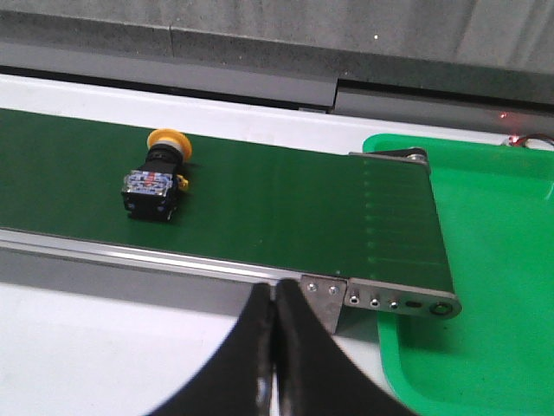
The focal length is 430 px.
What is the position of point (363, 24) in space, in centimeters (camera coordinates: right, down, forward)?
(12.7, -24.5, 60.7)

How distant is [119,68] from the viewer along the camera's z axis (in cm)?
60.1

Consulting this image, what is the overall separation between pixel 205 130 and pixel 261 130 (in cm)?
7.4

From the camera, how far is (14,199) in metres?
0.343

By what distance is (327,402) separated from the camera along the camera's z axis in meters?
0.062

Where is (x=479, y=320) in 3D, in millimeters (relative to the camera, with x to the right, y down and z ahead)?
(176, 104, 367)

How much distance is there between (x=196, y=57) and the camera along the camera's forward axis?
1.864 feet

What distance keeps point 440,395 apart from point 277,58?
0.423 metres

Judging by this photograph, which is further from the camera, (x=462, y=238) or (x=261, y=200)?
(x=462, y=238)

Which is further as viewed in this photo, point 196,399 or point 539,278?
point 539,278

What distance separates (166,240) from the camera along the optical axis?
323 millimetres

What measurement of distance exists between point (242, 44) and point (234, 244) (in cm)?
32.4

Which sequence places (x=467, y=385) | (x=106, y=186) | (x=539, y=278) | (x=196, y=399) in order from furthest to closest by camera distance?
(x=539, y=278) → (x=106, y=186) → (x=467, y=385) → (x=196, y=399)

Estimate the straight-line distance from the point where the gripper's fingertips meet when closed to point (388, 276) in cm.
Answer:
21.0

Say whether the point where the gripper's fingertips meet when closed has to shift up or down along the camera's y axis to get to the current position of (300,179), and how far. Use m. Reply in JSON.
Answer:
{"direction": "up", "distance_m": 0.048}

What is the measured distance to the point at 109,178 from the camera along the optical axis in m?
0.369

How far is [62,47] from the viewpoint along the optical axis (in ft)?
1.922

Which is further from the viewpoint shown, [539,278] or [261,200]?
[539,278]

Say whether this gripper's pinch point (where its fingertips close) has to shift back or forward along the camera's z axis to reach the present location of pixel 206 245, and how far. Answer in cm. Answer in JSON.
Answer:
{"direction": "forward", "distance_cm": 20.5}

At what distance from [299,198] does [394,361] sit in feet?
0.477

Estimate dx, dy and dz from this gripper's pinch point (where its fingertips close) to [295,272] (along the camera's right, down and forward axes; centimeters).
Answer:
(1.3, 2.2, 19.3)

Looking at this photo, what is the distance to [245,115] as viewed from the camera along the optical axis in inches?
23.23

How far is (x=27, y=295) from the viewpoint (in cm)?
36.0

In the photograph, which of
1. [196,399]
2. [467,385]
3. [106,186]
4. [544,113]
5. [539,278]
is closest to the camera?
[196,399]

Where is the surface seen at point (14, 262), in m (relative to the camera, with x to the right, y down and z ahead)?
(-0.222, 0.055, 0.368)

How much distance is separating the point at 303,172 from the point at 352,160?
0.174 feet

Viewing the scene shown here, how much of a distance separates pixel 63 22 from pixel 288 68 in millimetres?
298
